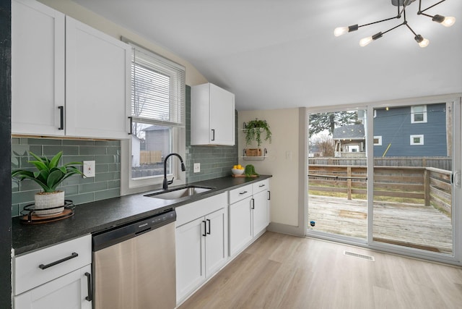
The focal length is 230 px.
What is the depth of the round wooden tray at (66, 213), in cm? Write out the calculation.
Edge pixels: (20, 215), (74, 209)
Actual size ≈ 30.8 cm
Apparent size = √((74 − 20)² + (215 − 209)²) = 54 px
Distance from the camera = focal length × actual size ÷ apparent size = 230 × 30.8 ÷ 54 = 131.2 cm
